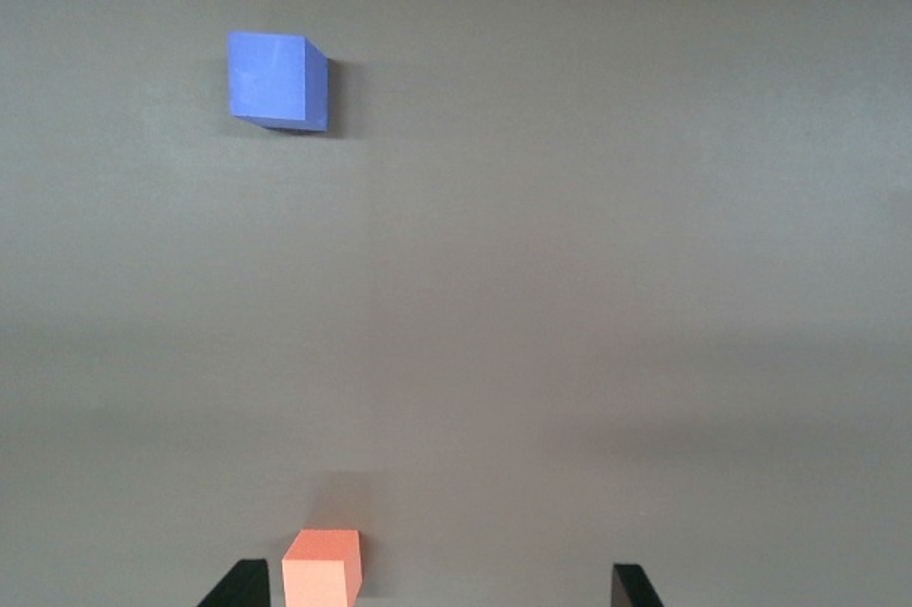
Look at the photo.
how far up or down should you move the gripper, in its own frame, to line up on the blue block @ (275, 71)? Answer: 25.0 cm up
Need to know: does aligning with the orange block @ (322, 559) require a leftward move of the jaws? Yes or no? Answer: Yes
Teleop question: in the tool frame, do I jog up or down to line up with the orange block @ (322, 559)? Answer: Down
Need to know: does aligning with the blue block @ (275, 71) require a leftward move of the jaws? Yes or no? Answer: Yes
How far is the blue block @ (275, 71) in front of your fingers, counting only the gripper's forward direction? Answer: Around 31.3 cm
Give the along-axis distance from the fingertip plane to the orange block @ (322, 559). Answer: Around 37.4 cm
